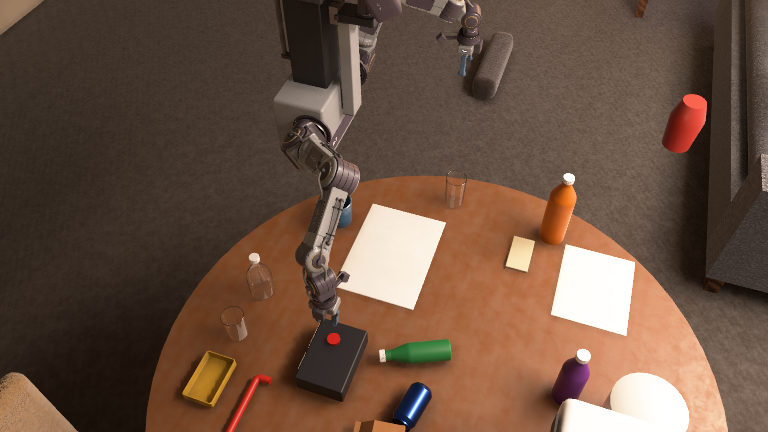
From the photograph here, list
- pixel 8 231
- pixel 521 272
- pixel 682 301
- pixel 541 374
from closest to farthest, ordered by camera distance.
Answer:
pixel 541 374 < pixel 521 272 < pixel 682 301 < pixel 8 231

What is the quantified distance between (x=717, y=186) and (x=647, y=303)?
4.122ft

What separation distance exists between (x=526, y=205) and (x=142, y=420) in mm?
1680

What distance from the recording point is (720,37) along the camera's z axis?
3.650 meters

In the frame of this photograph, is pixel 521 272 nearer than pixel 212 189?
Yes

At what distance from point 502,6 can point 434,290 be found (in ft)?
9.782

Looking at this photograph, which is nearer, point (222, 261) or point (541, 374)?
point (541, 374)

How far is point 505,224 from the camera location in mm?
2141

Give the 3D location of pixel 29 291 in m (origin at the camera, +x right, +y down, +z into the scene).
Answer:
(-1.595, 0.340, 2.892)

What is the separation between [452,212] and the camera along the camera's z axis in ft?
7.138

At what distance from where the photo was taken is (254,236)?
83.19 inches

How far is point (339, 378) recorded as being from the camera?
1721mm

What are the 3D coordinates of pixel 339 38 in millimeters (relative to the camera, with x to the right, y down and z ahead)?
(-119, -473, 1714)

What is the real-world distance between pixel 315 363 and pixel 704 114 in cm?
158.0

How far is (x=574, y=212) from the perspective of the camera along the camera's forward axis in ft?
10.425

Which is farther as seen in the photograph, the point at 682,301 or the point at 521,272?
the point at 682,301

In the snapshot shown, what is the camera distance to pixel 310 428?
1695mm

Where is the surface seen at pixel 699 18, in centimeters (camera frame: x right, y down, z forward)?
(209.3, -131.0, 426.4)

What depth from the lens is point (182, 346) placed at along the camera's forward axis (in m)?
1.853

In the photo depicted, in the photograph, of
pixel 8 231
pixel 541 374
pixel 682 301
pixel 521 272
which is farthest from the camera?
pixel 8 231

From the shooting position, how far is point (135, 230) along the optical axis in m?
3.117

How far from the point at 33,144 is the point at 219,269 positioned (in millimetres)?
2113

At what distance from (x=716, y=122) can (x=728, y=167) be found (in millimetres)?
521
